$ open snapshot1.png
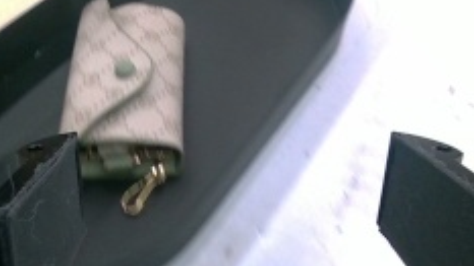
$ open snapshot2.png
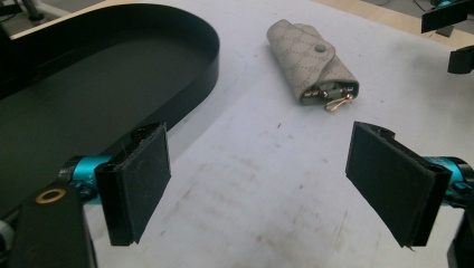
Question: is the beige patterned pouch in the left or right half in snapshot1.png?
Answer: Left.

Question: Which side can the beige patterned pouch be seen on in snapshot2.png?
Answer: Right.

